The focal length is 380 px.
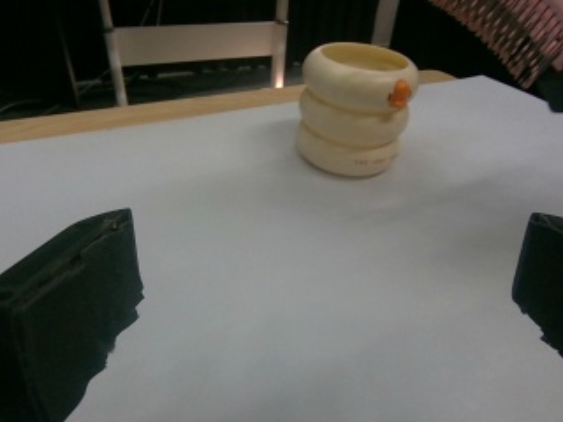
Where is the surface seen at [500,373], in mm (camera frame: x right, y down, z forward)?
(125, 93, 214)

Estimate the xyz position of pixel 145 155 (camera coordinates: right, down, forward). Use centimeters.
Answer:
(-12.9, -5.2, 36.4)

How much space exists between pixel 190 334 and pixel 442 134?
37.5 centimetres

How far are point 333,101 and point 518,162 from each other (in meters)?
0.240

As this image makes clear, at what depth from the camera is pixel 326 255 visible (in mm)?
277

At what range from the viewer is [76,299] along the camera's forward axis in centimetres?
6.8

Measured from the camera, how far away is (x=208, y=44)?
5.597 feet

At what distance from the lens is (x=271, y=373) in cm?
20.3

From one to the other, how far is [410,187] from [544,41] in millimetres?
179

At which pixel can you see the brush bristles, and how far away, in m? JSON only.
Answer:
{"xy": [507, 34], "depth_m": 0.200}

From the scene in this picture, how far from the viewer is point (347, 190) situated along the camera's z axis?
34.3 centimetres

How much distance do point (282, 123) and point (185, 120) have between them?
0.108m

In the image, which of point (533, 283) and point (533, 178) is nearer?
point (533, 283)

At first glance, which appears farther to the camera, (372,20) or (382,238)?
(372,20)

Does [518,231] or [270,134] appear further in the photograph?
[270,134]

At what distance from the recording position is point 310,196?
0.332 m

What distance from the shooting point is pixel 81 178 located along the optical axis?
327 mm

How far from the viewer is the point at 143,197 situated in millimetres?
313

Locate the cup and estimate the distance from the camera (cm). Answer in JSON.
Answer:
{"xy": [358, 109], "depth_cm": 31.5}
